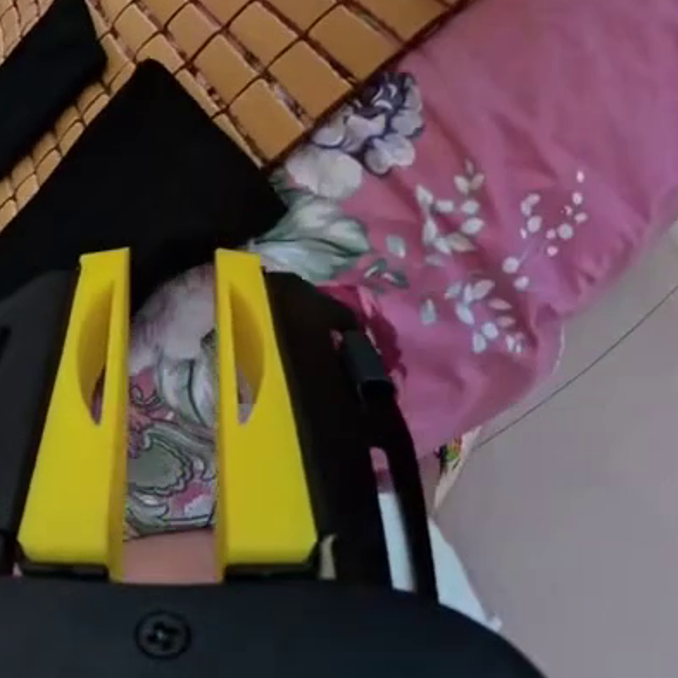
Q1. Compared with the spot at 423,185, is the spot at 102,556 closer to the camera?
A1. yes

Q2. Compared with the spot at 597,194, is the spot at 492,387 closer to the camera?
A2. no

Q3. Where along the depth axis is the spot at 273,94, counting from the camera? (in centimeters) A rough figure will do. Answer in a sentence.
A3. The depth is 19 centimeters.

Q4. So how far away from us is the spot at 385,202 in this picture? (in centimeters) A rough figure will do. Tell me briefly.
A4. Close to 18 centimeters.

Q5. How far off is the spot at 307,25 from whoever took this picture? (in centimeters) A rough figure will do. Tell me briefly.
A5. Somewhere near 19 centimeters.

